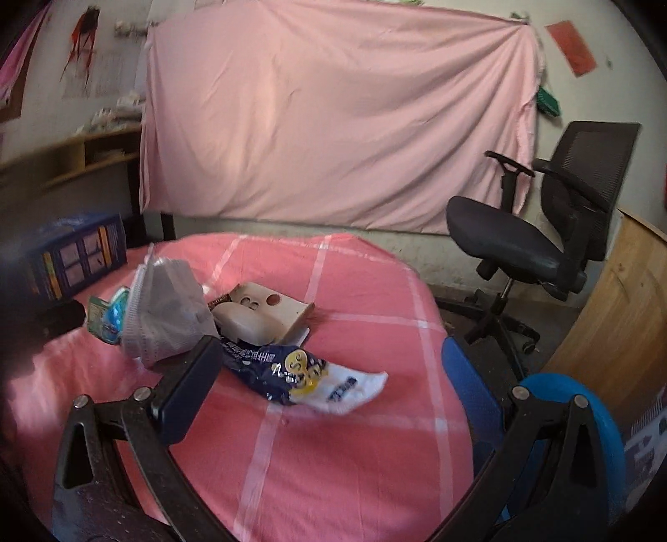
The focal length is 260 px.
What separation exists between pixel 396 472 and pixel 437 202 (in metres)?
1.084

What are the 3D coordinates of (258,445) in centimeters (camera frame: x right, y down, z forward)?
(-3.9, 9.9, 11.2)

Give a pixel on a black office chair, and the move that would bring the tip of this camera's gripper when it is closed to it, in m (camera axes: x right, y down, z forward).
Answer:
[511,235], offset (0.478, -0.117, 0.413)

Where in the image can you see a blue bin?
[608, 432]

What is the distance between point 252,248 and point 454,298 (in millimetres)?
1147

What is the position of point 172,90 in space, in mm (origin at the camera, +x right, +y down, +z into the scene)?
(-781, -882, 873)

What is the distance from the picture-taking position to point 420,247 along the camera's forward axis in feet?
3.885

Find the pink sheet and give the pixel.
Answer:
[334,112]

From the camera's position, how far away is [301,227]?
1.219 metres

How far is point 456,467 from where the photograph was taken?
10.2 centimetres

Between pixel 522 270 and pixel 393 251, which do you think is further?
pixel 393 251

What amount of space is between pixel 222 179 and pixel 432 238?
104.7cm

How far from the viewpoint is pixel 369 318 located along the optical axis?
21.8cm

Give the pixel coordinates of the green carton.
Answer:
[105,317]

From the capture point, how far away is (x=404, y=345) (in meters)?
0.191

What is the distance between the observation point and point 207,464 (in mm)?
95

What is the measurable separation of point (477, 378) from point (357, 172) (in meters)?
1.052

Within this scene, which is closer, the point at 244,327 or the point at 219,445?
the point at 219,445

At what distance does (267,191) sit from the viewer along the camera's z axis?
1.117 m

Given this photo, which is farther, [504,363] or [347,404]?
[504,363]

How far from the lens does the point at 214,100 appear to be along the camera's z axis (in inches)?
36.42
